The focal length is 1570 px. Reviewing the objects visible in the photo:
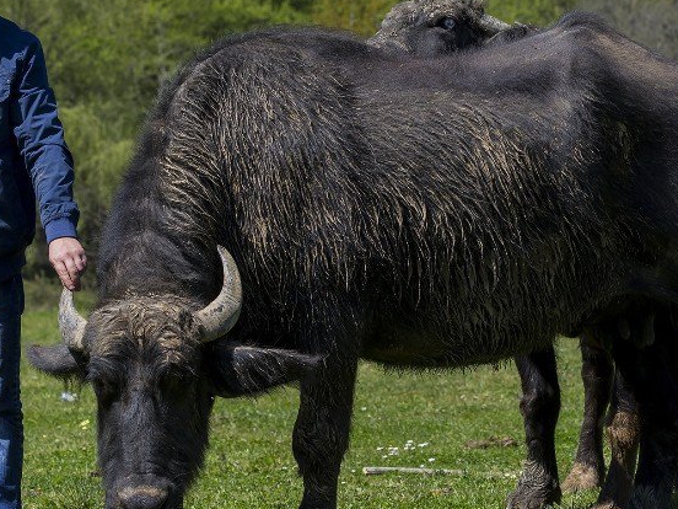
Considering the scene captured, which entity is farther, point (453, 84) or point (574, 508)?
point (574, 508)

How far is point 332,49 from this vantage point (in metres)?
9.42

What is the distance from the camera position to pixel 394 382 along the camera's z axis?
19911mm

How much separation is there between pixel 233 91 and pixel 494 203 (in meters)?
1.67

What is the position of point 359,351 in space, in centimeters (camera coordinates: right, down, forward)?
(11, 55, 897)

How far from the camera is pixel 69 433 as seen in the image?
15.3 m

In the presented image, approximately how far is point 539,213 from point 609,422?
1.88 metres

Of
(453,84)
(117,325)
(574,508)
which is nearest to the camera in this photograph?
(117,325)

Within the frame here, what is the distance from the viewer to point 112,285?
8402mm

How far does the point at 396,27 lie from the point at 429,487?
385cm

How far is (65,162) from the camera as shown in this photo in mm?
7947

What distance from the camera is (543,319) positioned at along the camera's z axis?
9.54 meters

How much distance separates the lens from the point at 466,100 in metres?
9.46

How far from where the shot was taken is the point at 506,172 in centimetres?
930

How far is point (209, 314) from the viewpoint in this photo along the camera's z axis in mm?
8077

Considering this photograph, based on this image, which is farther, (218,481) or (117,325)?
(218,481)

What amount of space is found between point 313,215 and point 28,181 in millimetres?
1577

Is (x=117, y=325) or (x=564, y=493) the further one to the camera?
(x=564, y=493)

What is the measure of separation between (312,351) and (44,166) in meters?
1.84

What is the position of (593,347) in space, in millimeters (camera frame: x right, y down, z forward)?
(1898, 691, 11843)

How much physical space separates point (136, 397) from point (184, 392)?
29cm

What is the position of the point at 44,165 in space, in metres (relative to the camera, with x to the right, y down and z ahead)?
(-1.50, -0.45, 7.90)

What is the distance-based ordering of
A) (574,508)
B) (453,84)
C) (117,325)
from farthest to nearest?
1. (574,508)
2. (453,84)
3. (117,325)
